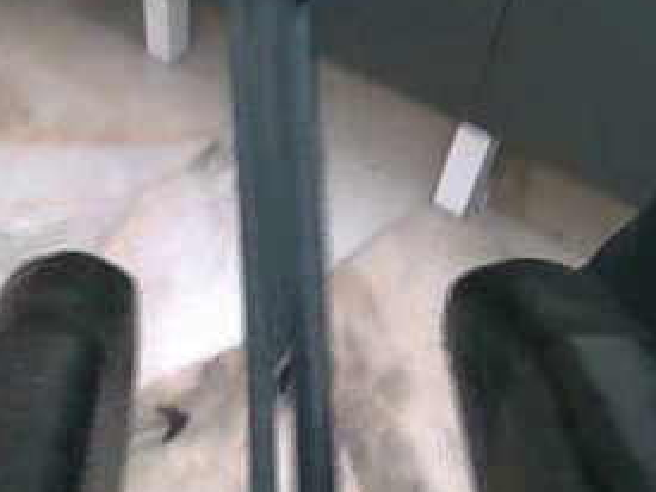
How far away does the spot at column 359, row 294 sit from the point where this was shot?
a) 2.00 m
b) 0.95 m
b
From where this photo was taken, how far away is the spot at column 51, row 278?
a) 0.09 m
b) 0.14 m
a
Which is nearer in depth, the spot at column 635, row 438 or the spot at column 134, row 237?
a) the spot at column 635, row 438
b) the spot at column 134, row 237
a
Which is further off, the spot at column 444, row 113 or the spot at column 10, row 395?
a) the spot at column 444, row 113
b) the spot at column 10, row 395
a
Can you tell if the spot at column 120, row 113 is more than 2 m away from the camera?
a) Yes
b) No
b
In three-dimensional space, how far apart are the spot at column 120, row 113 and the spot at column 635, row 438?
a) 3.95 m
b) 2.02 m
c) 1.03 m
c
In three-dimensional space, how far apart are the spot at column 134, row 237 and the spot at column 10, row 395?
a) 0.54 m
b) 0.92 m
b
